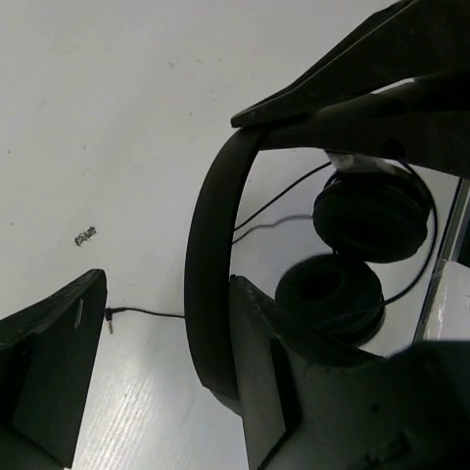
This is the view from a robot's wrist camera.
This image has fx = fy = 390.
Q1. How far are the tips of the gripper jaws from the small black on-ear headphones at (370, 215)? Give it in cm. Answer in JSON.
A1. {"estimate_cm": 14.5}

